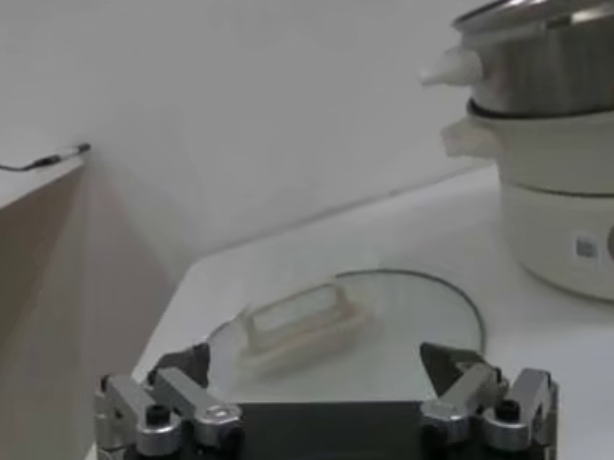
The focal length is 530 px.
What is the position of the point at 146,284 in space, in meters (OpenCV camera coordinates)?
(-0.257, 0.087, 0.834)

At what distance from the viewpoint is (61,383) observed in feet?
2.936

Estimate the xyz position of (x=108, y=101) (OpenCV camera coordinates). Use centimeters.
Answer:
(-28.5, -18.3, 74.0)

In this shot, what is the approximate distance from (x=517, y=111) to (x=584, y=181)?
0.067 metres

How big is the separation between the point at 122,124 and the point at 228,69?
0.174 metres

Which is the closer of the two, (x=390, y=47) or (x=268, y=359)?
(x=268, y=359)

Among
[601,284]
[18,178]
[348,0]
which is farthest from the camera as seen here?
[348,0]

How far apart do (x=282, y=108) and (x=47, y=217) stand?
0.402 metres

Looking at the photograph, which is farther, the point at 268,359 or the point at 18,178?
the point at 18,178

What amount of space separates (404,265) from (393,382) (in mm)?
189

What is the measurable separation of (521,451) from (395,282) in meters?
0.380

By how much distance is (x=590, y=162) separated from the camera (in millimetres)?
342

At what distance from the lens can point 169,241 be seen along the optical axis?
81.0 centimetres

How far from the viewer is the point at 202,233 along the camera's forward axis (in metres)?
0.805

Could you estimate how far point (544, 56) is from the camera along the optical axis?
0.334 metres

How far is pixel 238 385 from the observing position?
1.447 feet

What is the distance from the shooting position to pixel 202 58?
71.9 centimetres

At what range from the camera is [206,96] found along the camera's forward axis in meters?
0.737

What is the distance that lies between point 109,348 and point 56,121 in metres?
0.378

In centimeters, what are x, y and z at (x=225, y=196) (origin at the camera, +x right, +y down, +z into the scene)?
(-12.3, -5.0, 78.5)

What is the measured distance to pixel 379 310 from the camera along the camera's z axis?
48.9cm

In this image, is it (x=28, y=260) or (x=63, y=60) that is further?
(x=28, y=260)

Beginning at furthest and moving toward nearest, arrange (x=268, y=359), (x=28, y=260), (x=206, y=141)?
1. (x=28, y=260)
2. (x=206, y=141)
3. (x=268, y=359)
